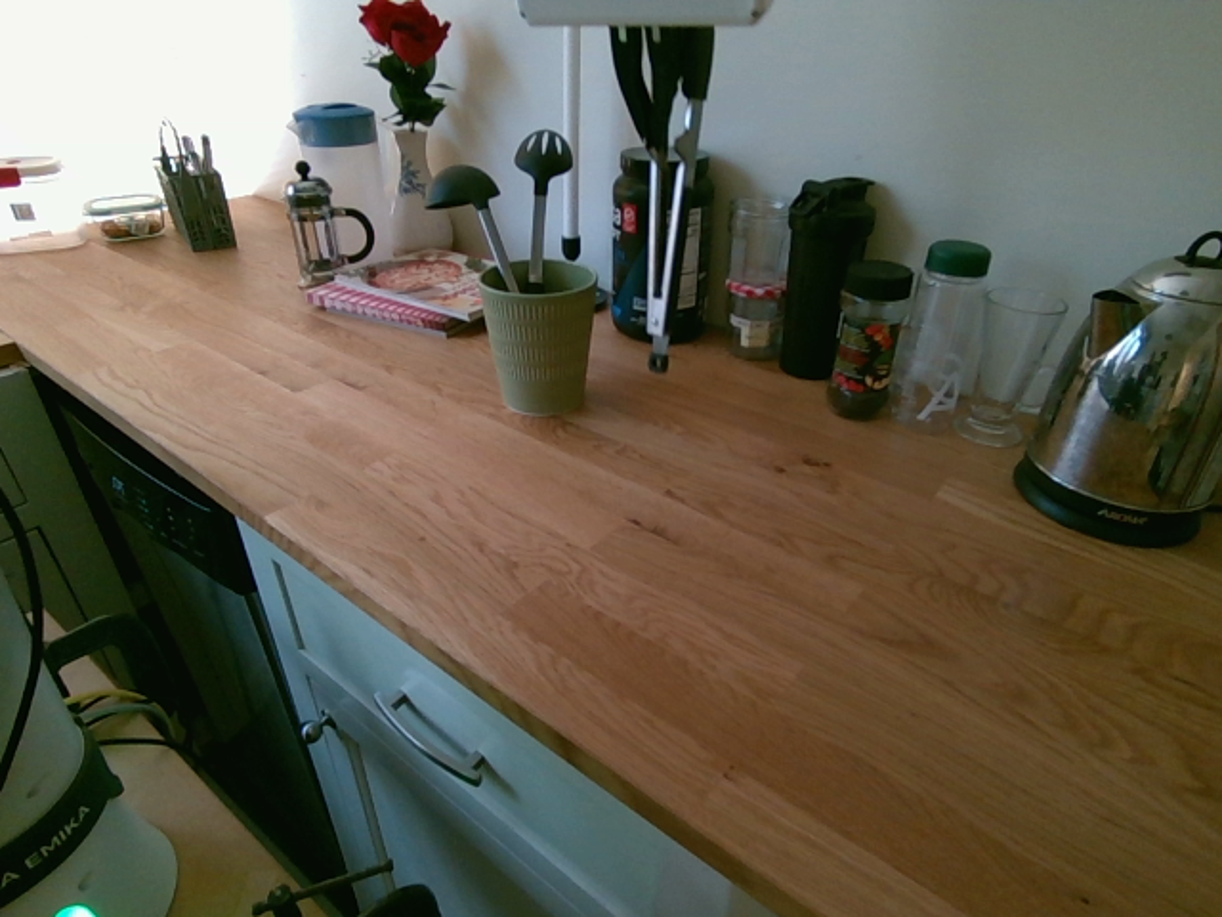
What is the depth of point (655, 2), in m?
0.56
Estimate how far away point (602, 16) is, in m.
0.58
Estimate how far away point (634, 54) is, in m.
0.59
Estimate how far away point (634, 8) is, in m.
0.56
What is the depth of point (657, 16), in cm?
56.1
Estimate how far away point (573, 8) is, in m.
0.58
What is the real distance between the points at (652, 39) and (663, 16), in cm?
2.3
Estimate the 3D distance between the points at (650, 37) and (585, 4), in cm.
5.5
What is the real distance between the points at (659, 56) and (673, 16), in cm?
3.4
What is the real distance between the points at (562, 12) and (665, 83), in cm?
9.6
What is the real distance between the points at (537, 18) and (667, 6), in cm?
11.1
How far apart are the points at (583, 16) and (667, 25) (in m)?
0.07
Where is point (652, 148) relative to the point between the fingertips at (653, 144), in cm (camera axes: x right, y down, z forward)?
-0.2, 0.7, -0.9
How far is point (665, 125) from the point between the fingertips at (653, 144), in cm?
1.9
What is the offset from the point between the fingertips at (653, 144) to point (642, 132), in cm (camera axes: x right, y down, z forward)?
-1.1, -0.3, -1.5
